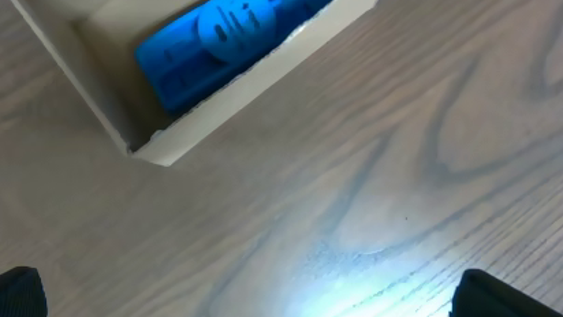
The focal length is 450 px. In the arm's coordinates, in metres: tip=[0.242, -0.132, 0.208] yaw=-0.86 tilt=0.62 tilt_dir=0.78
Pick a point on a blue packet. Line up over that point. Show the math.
Blue packet: pixel (230, 26)
Going straight down, the gripper lands at: (256, 235)
Error right in the picture ≈ -0.018 m
Error up in the picture ≈ 0.141 m
Picture right, in the arm's axes = (cos(yaw), sin(yaw)) = (cos(-0.86), sin(-0.86)) = (0.652, -0.758)
Picture up, in the arm's axes = (-sin(yaw), cos(yaw)) = (0.758, 0.652)
Move = error right * picture right + error up * picture up = -0.018 * (0.652, -0.758) + 0.141 * (0.758, 0.652) = (0.095, 0.106) m
New position = tip + move = (0.242, -0.132) + (0.095, 0.106) = (0.337, -0.026) m
Length of the move = sqrt(0.095^2 + 0.106^2) = 0.142 m
Lined up already (within 0.02 m)? 0.142 >= 0.02, so no
